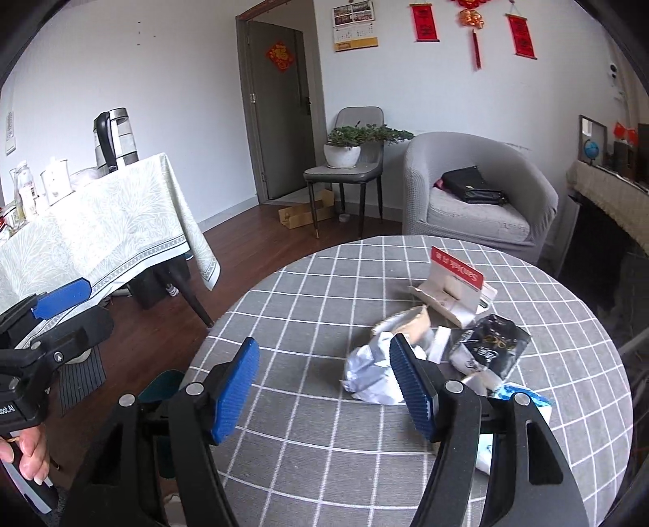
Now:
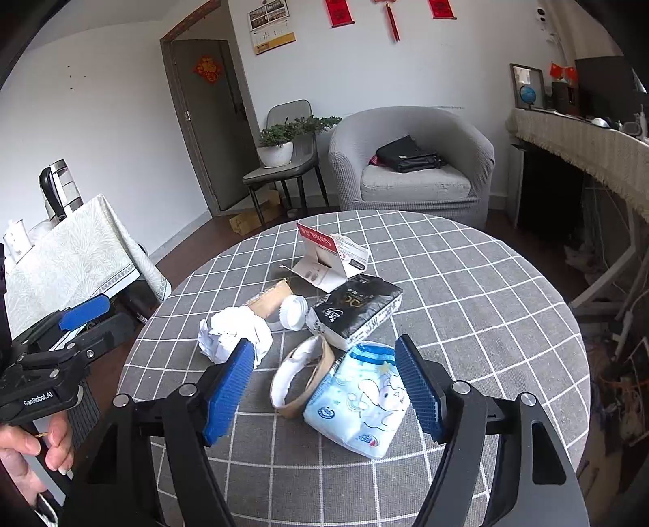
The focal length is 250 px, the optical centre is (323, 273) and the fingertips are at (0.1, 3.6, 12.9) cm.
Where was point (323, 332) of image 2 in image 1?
[479, 371]
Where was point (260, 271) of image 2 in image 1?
[375, 286]
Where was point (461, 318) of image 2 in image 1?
[563, 368]
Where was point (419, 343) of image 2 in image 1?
[538, 387]
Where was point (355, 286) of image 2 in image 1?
[492, 326]
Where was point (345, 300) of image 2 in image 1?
[491, 340]
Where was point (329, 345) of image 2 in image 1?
[483, 384]
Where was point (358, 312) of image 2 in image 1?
[508, 355]
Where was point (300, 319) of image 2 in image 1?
[444, 353]
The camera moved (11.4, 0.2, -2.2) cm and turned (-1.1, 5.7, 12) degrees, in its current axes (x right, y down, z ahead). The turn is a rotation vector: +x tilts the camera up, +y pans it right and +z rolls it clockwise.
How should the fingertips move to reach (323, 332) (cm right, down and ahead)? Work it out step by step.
In image 1: (479, 371)
Lens distortion: too large to triangulate
Depth by eye ≈ 18.3 cm
Right of the camera = (x − centre x) × depth ÷ focal length = (323 − 323) × 18.3 ÷ 250 = 0.0 cm
Down from the camera = (y − centre y) × depth ÷ focal length = (332 − 273) × 18.3 ÷ 250 = 4.3 cm
Offset = (right, down, depth) − fingertips = (0.0, 4.3, 18.3) − (0.1, 3.6, 12.9) = (-0.1, 0.7, 5.4) cm
Is that point where the fingertips would close? no
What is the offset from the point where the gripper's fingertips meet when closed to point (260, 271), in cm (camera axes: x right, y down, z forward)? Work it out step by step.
In image 1: (375, 286)
Lens distortion: small
With the camera's turn undone = (375, 286) rotated by (1.1, -5.7, -12) degrees = (351, 273)
Disparity in x = 351 − 260 = 91 px
Pixels from centre = 351 − 323 = 28 px
Depth = (focal length × move right − pixels from centre × move ahead) ÷ disparity = (250 × 11.4 − 28 × (-2.2)) ÷ 91 = (2850 − (-61.6)) ÷ 91 = 2911.6 ÷ 91 = 32.0 cm
Right of the camera ≈ -8.3 cm
Down from the camera ≈ -0.2 cm
Offset = (right, down, depth) − fingertips = (-8.3, -0.2, 32.0) − (0.1, 3.6, 12.9) = (-8.4, -3.8, 19.1) cm
Is that point where the fingertips would close? no
